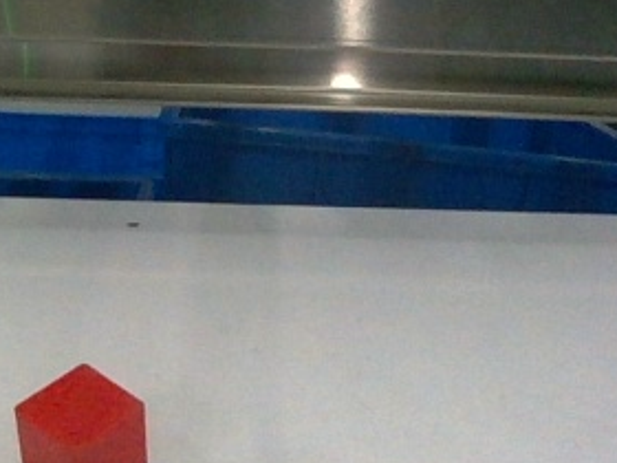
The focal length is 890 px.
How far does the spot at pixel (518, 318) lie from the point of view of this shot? approx. 0.451 meters
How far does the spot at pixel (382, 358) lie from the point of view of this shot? approx. 0.413 meters
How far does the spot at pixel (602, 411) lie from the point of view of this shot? approx. 0.396 meters
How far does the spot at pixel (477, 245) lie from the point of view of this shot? approx. 0.509 meters
